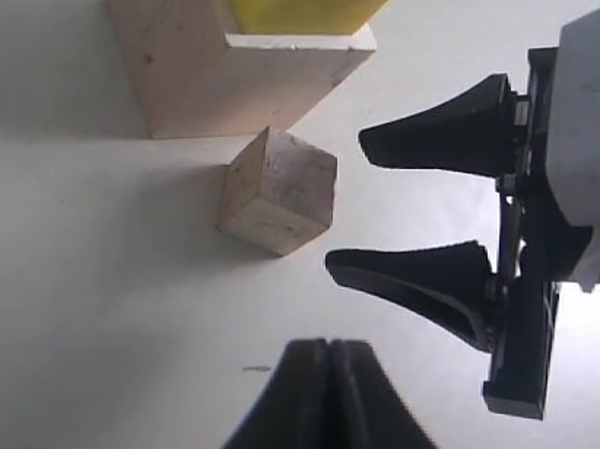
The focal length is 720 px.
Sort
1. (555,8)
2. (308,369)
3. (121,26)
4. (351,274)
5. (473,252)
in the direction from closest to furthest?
(308,369) < (473,252) < (351,274) < (121,26) < (555,8)

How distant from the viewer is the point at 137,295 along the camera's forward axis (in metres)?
0.301

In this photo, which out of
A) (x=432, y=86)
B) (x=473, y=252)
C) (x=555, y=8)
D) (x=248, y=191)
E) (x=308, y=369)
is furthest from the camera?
(x=555, y=8)

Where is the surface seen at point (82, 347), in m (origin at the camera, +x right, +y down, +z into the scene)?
(-0.083, 0.047, 0.281)

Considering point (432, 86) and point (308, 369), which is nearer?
point (308, 369)

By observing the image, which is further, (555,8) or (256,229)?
(555,8)

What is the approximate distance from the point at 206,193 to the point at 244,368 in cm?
8.3

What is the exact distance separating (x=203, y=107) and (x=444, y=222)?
0.173 metres

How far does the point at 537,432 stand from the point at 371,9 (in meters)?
0.250

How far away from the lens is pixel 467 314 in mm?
255

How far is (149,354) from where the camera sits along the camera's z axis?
29.5 centimetres

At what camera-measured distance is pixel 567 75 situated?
221 millimetres

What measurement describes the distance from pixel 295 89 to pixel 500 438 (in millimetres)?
211

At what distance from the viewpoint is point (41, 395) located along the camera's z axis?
26.7 cm

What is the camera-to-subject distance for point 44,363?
0.272m

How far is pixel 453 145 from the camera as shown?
11.38 inches

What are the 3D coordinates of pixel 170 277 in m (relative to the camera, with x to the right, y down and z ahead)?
(-0.056, 0.023, 0.312)

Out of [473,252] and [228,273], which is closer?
[473,252]

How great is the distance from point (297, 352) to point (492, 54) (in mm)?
454

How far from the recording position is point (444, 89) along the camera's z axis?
470 mm

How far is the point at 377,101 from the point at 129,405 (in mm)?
235

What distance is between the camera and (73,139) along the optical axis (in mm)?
312

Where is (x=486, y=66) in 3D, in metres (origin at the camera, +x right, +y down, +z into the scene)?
(0.134, -0.113, 0.507)
